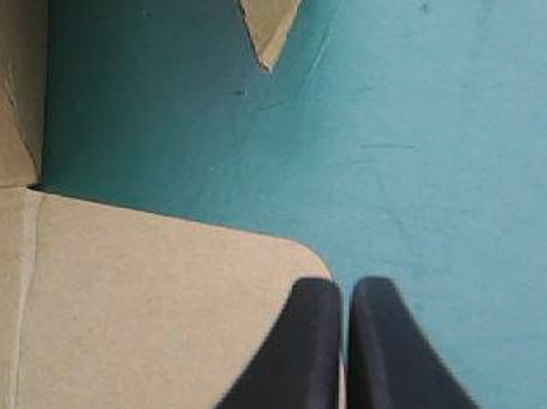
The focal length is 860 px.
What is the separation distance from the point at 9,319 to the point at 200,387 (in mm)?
64

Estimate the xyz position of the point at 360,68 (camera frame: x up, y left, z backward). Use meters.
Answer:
(0.047, -0.030, -0.293)

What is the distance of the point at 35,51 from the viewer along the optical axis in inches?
11.51

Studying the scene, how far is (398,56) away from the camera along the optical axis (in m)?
0.293

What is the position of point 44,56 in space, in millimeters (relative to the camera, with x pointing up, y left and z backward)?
(52, 80, -304)

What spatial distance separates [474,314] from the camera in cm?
26.2

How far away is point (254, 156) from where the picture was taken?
11.36 inches

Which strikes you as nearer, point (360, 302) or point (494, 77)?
point (360, 302)

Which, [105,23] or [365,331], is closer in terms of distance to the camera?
[365,331]

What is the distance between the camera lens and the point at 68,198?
0.943ft

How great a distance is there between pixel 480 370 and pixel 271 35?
122 mm

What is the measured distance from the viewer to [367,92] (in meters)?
0.290

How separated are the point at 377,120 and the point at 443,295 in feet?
0.205

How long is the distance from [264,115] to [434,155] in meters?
0.059

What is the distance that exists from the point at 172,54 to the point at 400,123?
3.36 inches

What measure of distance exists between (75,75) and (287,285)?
0.362ft

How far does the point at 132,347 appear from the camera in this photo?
0.866ft

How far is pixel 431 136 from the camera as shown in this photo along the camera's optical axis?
0.282 meters

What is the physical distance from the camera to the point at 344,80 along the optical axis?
0.293 metres

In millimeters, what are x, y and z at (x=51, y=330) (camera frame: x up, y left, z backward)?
(-37, 66, -270)

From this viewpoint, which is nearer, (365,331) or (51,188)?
(365,331)
